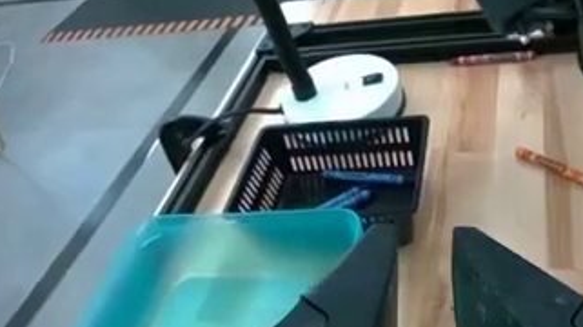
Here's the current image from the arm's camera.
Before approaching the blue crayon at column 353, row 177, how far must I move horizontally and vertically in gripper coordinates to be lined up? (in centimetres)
Move 3 cm left and 15 cm down.
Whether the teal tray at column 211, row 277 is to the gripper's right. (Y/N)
N.
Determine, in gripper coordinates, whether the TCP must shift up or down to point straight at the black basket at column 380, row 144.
Shift down.
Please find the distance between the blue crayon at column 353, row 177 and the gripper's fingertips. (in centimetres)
My estimate: 42 cm.
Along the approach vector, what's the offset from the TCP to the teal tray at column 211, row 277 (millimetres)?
Around 320 mm forward.
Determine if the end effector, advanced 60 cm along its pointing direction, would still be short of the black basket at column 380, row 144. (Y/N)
N.
